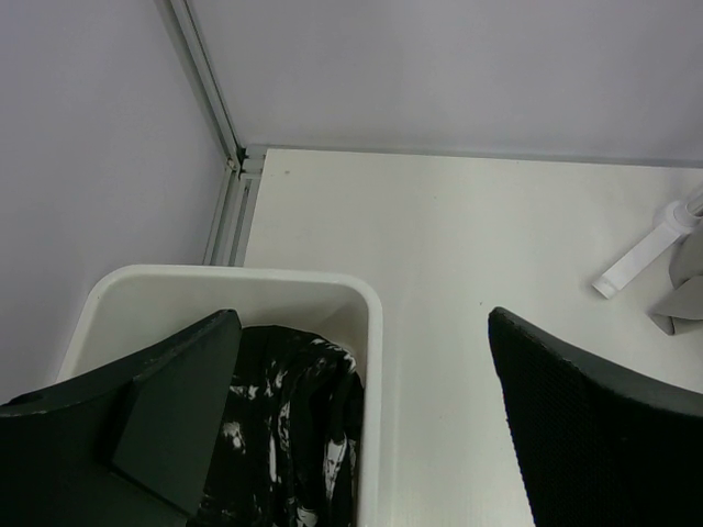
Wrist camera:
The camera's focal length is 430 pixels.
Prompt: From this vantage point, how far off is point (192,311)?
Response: It's about 0.463 meters away.

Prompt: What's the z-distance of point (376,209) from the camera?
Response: About 0.641 meters from the camera.

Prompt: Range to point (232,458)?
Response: About 0.411 meters.

